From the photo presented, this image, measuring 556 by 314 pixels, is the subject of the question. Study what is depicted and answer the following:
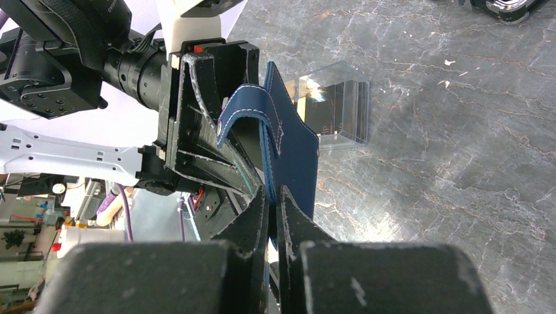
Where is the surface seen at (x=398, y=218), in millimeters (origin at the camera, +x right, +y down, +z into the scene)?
(139, 69, 320)

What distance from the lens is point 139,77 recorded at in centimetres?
23.4

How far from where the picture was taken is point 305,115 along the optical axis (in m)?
0.428

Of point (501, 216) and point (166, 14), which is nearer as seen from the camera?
point (166, 14)

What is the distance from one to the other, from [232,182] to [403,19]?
31.2cm

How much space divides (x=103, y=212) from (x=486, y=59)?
1.130 metres

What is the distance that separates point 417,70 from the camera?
339 mm

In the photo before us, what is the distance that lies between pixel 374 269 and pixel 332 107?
37.8 cm

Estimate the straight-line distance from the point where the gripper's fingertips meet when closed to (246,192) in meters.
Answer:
0.086

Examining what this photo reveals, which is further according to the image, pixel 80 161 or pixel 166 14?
pixel 80 161

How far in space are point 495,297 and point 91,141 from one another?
0.895 m

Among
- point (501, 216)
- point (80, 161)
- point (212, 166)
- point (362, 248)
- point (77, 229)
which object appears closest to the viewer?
point (362, 248)

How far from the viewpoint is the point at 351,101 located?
37.7 centimetres

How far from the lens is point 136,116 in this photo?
0.796 m

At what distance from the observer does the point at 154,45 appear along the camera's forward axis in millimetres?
242

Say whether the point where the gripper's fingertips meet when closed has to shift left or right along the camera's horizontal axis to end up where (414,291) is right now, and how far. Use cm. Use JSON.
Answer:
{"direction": "right", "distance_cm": 1.6}

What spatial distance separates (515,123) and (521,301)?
0.156 m

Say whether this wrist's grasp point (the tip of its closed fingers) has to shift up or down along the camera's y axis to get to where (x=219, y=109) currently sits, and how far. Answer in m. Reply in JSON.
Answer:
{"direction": "up", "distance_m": 0.053}

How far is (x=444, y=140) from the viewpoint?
0.303 meters

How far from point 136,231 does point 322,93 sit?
0.731 metres

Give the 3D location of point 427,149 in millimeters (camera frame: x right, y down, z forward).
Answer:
(167, -10, 313)

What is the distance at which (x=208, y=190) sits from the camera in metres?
0.597

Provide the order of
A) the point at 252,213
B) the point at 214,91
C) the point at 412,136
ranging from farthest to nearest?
the point at 412,136 → the point at 214,91 → the point at 252,213

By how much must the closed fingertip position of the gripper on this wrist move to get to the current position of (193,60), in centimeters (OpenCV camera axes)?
(-5.3, -8.1, 3.6)

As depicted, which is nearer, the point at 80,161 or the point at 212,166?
the point at 212,166

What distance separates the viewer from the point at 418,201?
1.012 feet

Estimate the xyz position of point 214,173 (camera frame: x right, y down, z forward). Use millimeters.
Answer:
(-52, 13, 238)
